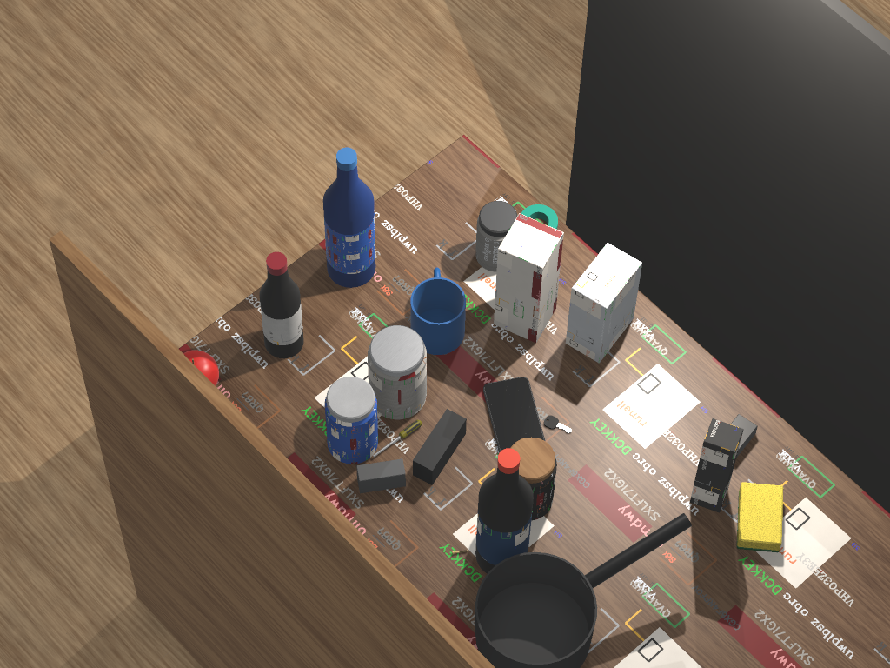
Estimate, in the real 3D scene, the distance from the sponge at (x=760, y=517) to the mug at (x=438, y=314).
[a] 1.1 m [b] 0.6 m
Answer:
b
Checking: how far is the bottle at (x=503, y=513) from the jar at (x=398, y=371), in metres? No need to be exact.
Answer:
0.3 m.
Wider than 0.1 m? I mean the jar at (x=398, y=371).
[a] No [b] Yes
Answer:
a
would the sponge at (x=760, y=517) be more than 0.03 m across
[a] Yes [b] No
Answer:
a
